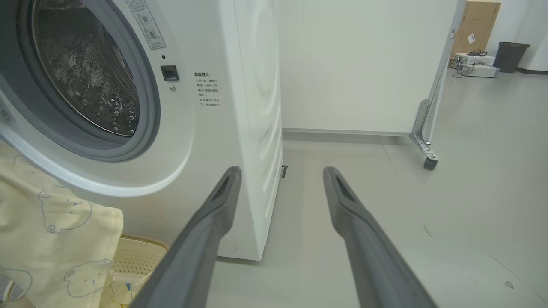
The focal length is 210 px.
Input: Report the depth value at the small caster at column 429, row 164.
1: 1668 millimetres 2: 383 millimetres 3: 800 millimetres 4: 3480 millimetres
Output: 3
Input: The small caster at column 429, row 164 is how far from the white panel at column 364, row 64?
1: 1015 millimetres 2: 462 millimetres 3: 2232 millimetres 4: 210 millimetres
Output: 2
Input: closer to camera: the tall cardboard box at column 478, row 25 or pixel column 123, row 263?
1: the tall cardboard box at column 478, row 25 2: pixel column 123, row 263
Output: 2
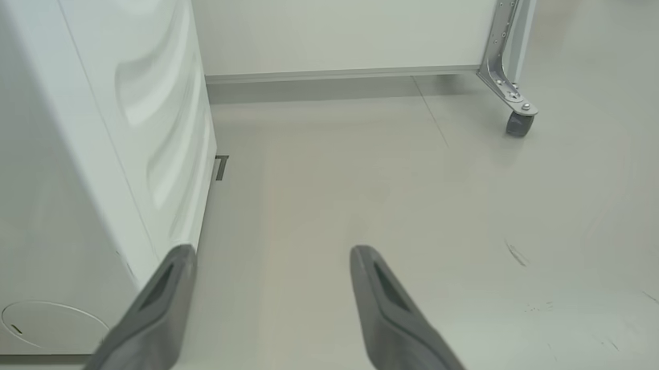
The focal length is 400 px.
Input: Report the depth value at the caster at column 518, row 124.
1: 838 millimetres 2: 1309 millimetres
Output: 1
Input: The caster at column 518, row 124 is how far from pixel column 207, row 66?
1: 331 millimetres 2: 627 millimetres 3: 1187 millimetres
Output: 2
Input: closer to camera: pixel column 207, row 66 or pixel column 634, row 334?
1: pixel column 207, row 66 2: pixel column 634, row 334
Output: 2
